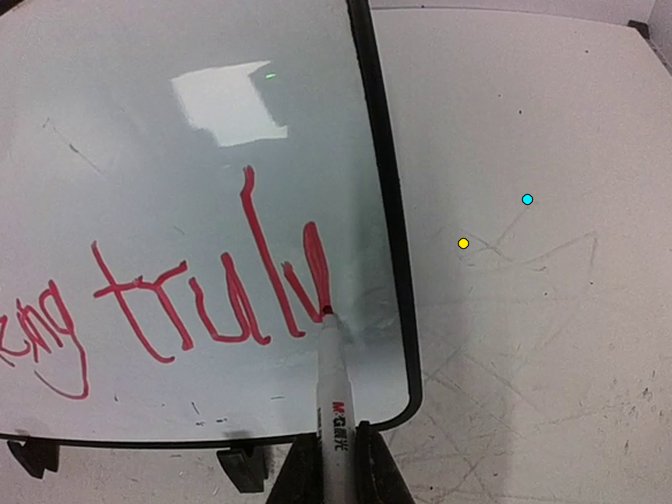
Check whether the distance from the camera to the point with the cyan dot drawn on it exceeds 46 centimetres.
No.
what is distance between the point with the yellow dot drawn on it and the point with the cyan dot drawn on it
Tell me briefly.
5.9 centimetres or so.
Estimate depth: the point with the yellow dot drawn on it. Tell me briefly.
About 23.7 centimetres from the camera.
